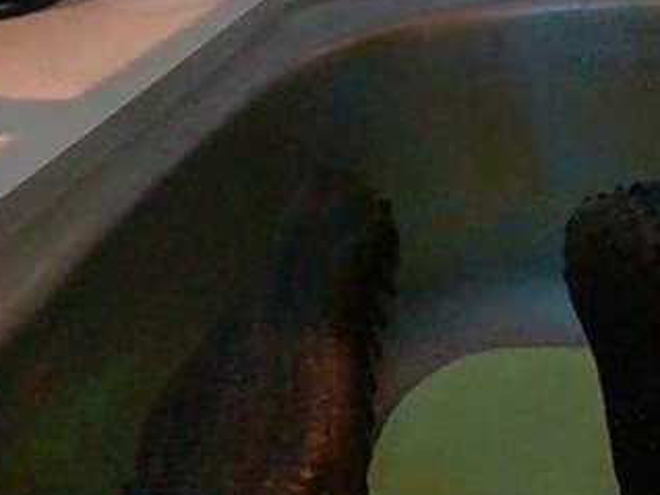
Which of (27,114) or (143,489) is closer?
(143,489)

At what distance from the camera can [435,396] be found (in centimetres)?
38.3

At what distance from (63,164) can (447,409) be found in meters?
0.198

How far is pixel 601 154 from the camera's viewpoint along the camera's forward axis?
363mm

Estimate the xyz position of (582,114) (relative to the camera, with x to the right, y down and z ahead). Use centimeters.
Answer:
(11.3, -5.9, 35.7)

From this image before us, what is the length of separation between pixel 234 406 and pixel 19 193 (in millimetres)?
205

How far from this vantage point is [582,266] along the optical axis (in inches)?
3.76

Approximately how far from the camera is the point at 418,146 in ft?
1.191

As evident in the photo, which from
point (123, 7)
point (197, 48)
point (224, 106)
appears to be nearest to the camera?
point (224, 106)

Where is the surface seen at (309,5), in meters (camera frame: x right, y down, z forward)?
(-0.010, -0.114, 0.382)

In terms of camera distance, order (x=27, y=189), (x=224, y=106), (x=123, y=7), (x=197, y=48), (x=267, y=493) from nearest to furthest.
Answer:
(x=267, y=493)
(x=27, y=189)
(x=224, y=106)
(x=197, y=48)
(x=123, y=7)

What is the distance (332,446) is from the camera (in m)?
0.065

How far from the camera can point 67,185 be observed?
254mm

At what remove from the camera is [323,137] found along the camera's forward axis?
1.095 feet

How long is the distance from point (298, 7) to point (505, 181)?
0.126 meters

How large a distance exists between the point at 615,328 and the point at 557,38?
288mm

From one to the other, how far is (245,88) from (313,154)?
0.038 m

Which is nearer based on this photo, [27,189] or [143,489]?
[143,489]

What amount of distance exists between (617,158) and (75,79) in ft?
0.773

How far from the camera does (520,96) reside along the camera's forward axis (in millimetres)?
358

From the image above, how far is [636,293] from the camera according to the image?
0.080 m

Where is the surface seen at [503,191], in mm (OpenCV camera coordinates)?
(81, -26, 378)
